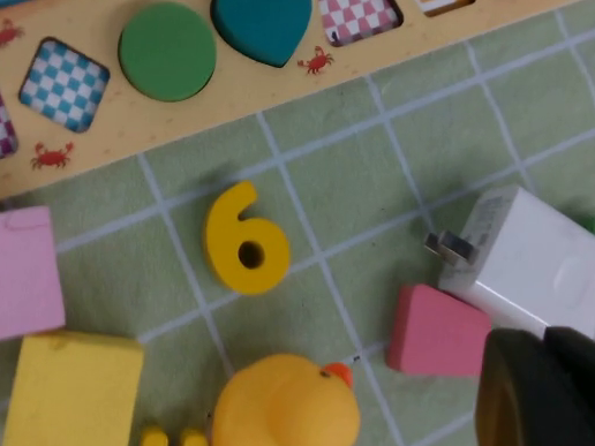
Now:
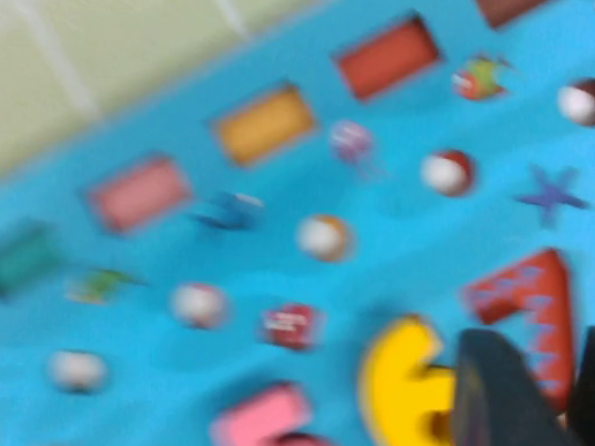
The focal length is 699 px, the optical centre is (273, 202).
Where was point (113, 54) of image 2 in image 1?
out of view
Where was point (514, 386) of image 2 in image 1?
on the gripper
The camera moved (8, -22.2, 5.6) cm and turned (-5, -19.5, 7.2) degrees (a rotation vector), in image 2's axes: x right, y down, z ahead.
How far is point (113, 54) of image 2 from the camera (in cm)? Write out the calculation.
Match in image 1: out of view, so can't triangulate
Depth by eye ~ 24.1 cm
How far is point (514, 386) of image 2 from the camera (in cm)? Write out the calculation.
Match in image 1: it moves with the camera, so can't triangulate
Depth by eye ~ 9.1 cm
